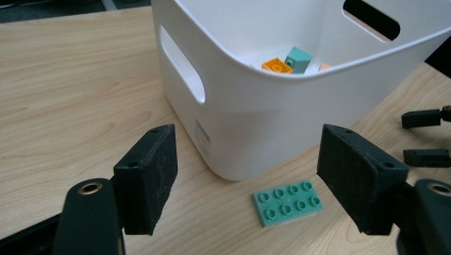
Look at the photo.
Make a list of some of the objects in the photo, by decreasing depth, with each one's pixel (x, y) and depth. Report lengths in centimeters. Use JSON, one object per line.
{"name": "orange toy brick", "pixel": [277, 65], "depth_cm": 32.0}
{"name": "teal toy brick", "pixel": [298, 60], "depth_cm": 32.0}
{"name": "teal toy brick", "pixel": [280, 204], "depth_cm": 21.9}
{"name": "white plastic bin", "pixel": [245, 120], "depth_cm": 14.3}

